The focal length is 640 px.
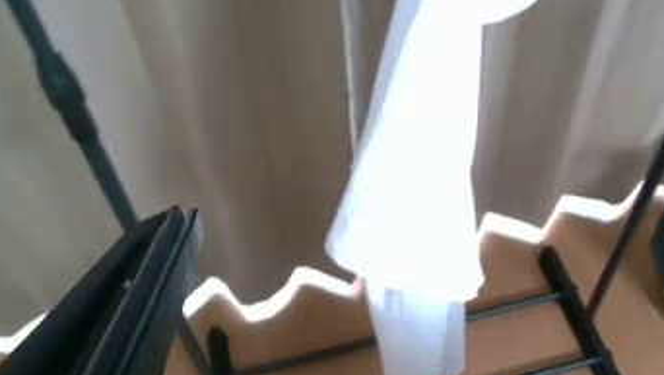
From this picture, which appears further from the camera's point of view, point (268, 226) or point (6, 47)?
point (268, 226)

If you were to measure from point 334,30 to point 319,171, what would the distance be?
303 millimetres

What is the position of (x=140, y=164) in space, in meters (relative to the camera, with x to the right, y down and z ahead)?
(-0.309, -0.036, 1.066)

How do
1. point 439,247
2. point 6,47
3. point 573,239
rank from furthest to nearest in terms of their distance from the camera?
point 573,239, point 6,47, point 439,247

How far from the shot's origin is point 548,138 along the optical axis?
122.5 centimetres

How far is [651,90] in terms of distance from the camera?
120.1cm

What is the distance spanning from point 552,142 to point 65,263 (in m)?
0.960

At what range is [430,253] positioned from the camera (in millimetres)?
484

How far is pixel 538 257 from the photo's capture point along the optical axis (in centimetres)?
142.2

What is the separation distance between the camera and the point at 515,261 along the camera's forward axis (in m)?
1.428

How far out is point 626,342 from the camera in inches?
49.75

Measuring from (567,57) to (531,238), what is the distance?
0.527m

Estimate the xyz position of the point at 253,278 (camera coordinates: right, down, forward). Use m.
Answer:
(-0.161, 0.190, 1.320)

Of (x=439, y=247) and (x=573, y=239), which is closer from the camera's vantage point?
(x=439, y=247)

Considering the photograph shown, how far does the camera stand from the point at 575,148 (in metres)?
1.313

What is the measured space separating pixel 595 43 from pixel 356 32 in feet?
1.340

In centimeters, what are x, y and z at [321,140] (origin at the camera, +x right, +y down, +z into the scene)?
(-1.6, -7.9, 110.9)

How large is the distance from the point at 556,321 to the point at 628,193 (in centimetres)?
38.1

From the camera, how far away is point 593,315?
123.9cm

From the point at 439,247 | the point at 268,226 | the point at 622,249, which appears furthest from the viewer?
the point at 268,226

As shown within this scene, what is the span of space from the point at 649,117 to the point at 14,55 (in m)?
1.117

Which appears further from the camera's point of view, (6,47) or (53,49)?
(6,47)

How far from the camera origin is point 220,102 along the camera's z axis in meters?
0.978
